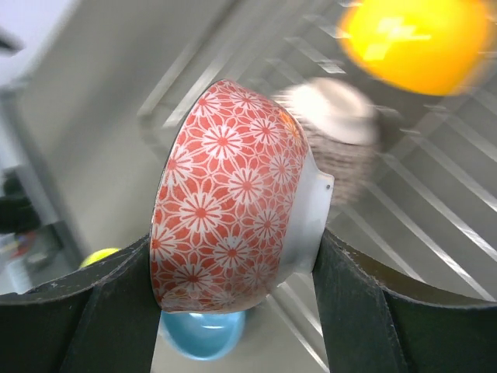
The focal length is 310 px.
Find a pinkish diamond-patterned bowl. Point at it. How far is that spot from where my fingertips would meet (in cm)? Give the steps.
Where the fingertips would meet: at (240, 230), depth: about 14.9 cm
Pinkish diamond-patterned bowl: at (244, 194), depth: about 10.4 cm
Ahead = object depth - fingertip depth = 10.4 - 14.9 = -4.5 cm
Right of the fingertips: about 0.2 cm
Down from the fingertips: about -1.8 cm
Straight-line distance = sqrt(ahead^2 + right^2 + down^2) = sqrt((-4.5)^2 + 0.2^2 + (-1.8)^2) = 4.9 cm
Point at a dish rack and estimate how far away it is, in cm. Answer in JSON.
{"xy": [423, 217], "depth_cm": 29.5}
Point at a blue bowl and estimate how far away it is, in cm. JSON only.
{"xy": [204, 337], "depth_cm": 36.3}
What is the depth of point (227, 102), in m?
0.11
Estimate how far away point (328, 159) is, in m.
0.22
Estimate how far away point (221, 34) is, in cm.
40.2
